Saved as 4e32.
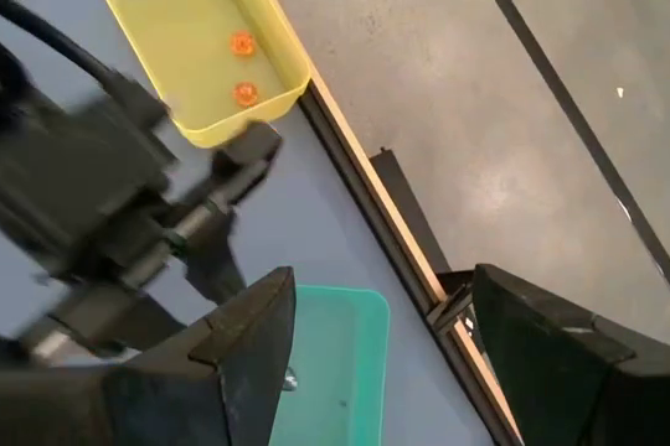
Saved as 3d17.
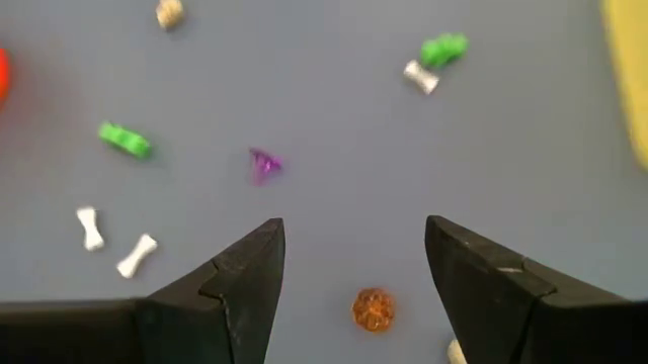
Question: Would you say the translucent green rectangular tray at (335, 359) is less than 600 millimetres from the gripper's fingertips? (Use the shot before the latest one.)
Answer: Yes.

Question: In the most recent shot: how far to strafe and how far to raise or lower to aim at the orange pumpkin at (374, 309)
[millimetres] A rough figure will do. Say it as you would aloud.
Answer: Right by seventeen millimetres, then down by seventy-three millimetres.

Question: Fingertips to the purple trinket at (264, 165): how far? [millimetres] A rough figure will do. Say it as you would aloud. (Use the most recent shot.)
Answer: One hundred sixteen millimetres.

